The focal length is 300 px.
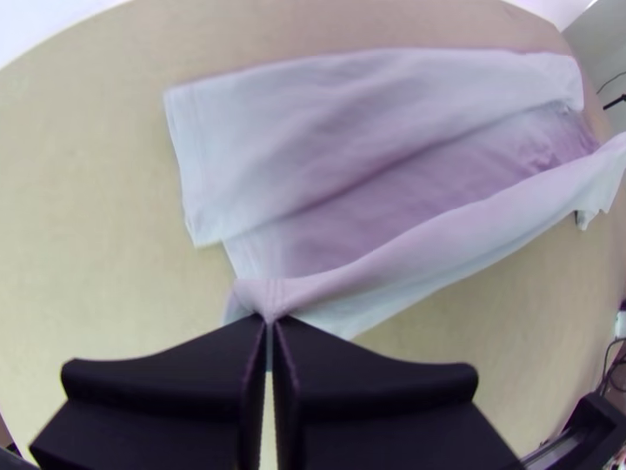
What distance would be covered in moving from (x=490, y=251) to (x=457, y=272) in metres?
0.052

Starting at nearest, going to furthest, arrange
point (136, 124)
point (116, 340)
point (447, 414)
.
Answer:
point (447, 414) → point (116, 340) → point (136, 124)

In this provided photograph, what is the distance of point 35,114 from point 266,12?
0.260 metres

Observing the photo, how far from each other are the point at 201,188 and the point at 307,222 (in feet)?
0.273

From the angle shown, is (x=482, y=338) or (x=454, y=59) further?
(x=454, y=59)

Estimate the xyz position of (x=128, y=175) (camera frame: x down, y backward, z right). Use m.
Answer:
(-0.048, -0.199, -0.142)

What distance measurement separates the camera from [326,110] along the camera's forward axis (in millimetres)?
241

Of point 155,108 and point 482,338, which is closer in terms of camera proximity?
point 155,108

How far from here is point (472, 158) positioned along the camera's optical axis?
26.9 cm

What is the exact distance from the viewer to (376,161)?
244 mm

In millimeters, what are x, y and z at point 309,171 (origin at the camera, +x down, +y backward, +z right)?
(-49, -230, -2)

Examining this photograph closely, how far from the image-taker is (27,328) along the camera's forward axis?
160 millimetres

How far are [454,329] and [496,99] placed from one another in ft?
0.903

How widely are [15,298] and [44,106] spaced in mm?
190

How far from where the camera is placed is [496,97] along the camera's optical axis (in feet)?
0.968

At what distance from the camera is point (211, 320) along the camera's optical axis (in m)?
0.200

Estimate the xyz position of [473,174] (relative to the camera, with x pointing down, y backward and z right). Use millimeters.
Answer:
(-60, -267, 162)

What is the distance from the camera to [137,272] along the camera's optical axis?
0.192 meters

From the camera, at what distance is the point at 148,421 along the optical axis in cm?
3.4

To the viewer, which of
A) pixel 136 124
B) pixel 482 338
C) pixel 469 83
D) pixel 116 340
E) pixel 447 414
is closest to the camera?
pixel 447 414

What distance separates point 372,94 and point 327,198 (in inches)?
4.49

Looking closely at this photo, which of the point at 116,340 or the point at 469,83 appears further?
the point at 469,83

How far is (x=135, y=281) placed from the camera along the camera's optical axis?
0.191 meters
